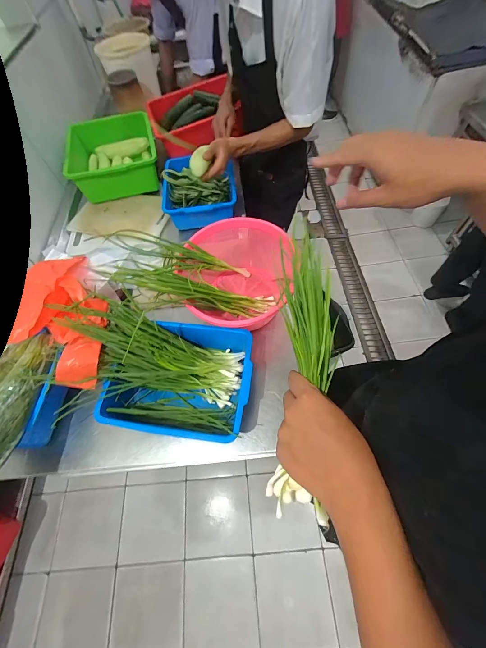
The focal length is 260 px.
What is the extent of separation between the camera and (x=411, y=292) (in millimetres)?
1706

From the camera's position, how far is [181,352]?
1.898 ft

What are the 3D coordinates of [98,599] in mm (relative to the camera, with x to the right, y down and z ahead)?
(-620, 1187, 1133)

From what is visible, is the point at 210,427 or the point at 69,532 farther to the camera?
the point at 69,532

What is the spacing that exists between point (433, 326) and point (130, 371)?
66.65 inches

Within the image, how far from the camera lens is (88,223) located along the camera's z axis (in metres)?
0.952

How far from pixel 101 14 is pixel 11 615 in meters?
2.850

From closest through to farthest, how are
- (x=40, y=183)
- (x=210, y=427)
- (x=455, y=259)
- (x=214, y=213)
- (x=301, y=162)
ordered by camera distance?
1. (x=210, y=427)
2. (x=214, y=213)
3. (x=301, y=162)
4. (x=40, y=183)
5. (x=455, y=259)

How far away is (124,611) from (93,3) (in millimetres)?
2865

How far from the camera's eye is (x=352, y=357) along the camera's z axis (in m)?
1.502

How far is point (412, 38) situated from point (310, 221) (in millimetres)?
1095

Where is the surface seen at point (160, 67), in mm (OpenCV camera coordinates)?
(-487, -1510, 1550)

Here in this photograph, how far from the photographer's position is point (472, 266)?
4.948 feet

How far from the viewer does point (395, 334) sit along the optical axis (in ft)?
5.233

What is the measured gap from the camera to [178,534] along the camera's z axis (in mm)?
1209

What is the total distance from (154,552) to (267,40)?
1.846m

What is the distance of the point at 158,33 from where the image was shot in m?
1.423

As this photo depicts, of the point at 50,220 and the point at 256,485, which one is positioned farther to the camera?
the point at 256,485

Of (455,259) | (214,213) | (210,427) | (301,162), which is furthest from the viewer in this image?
(455,259)

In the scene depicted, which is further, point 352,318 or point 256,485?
point 352,318

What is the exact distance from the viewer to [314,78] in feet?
2.213

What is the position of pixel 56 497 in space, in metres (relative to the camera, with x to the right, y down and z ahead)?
(-0.940, 0.876, 1.327)

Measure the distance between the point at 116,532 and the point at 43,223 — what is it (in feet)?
4.701
